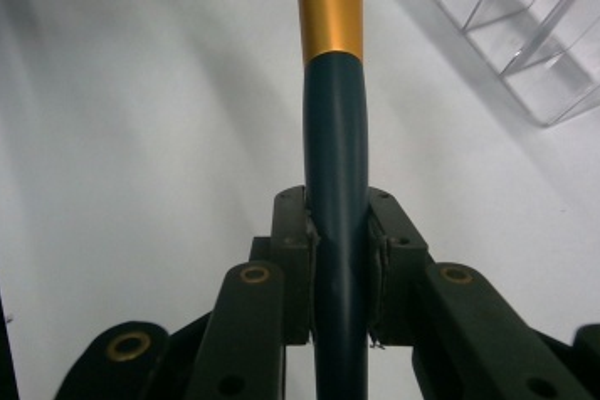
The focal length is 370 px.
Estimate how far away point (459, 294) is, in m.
0.066
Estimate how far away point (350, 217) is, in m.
0.088
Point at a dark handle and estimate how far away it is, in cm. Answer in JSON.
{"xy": [336, 168], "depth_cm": 8.8}
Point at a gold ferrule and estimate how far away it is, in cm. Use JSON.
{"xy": [330, 29], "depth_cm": 9.2}
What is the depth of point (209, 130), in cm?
21.4
